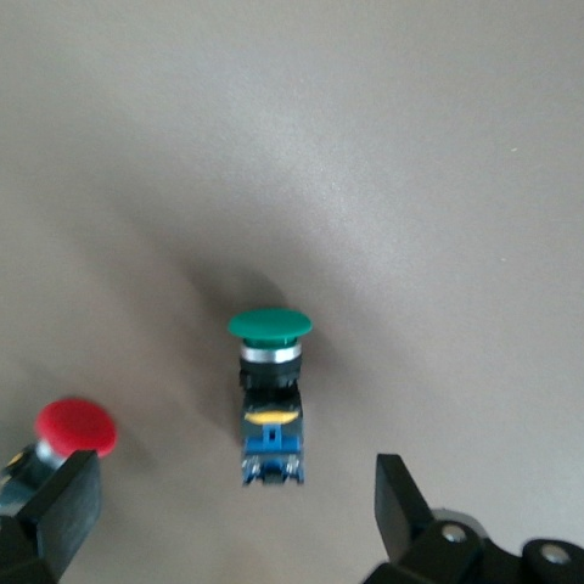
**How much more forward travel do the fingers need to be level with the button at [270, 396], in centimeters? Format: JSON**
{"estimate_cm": 5.1}

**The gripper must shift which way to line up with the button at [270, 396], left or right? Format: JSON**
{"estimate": "right"}

